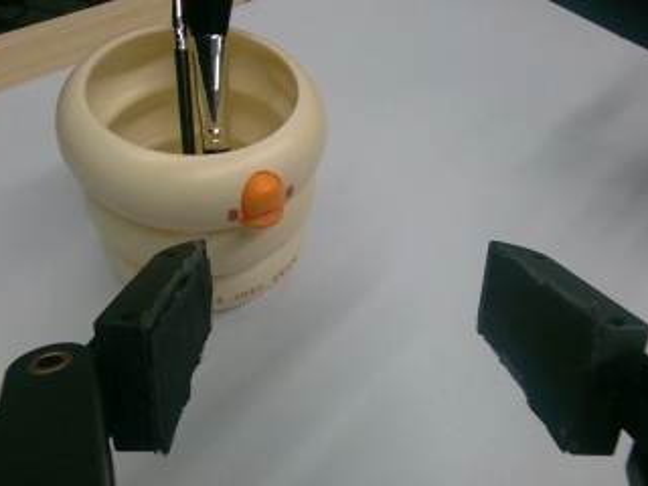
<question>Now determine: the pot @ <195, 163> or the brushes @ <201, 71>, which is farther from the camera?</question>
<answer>The brushes.</answer>
